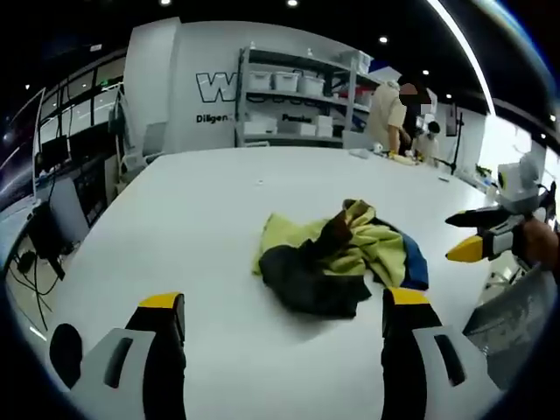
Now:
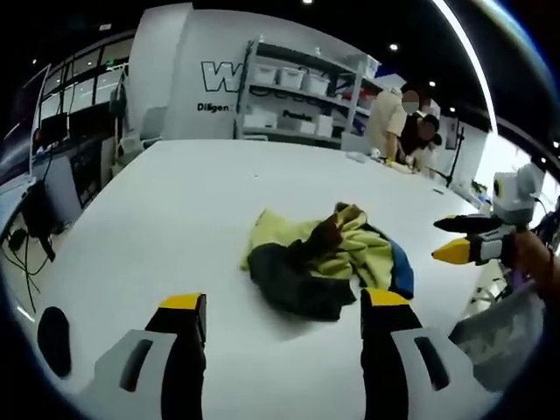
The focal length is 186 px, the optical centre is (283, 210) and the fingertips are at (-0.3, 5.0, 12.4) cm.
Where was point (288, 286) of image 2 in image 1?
[302, 286]
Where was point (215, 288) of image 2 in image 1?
[227, 293]
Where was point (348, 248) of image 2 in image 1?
[359, 244]
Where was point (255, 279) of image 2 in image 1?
[268, 282]
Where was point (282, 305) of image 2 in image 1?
[297, 306]
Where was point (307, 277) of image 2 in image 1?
[320, 276]
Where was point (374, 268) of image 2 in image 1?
[387, 261]
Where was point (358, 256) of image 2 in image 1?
[370, 251]
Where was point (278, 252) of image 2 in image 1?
[289, 253]
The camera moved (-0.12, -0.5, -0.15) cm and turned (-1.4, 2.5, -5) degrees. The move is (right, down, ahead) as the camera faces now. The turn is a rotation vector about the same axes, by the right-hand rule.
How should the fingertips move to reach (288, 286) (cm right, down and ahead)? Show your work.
Match in image 1: (302, 286)
Lens distortion: small
Corrected for the turn = (302, 286) rotated by (1.4, -2.5, 5) degrees = (287, 282)
Disparity in y = 282 - 286 = -4 px, too small to triangulate
Depth ≈ 20.3 cm
Right of the camera ≈ 0.6 cm
Down from the camera ≈ 8.9 cm
Offset = (right, down, depth) - fingertips = (0.6, 8.9, 20.3) - (-0.3, 5.0, 12.4) = (0.9, 3.9, 7.9) cm
Would the fingertips close on that exact spot? no
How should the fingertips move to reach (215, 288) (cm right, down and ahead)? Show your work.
Match in image 1: (227, 293)
Lens distortion: too large to triangulate
Depth ≈ 21.0 cm
Right of the camera ≈ -8.6 cm
Down from the camera ≈ 9.9 cm
Offset = (right, down, depth) - fingertips = (-8.6, 9.9, 21.0) - (-0.3, 5.0, 12.4) = (-8.3, 4.9, 8.6) cm
Would the fingertips close on that exact spot? no
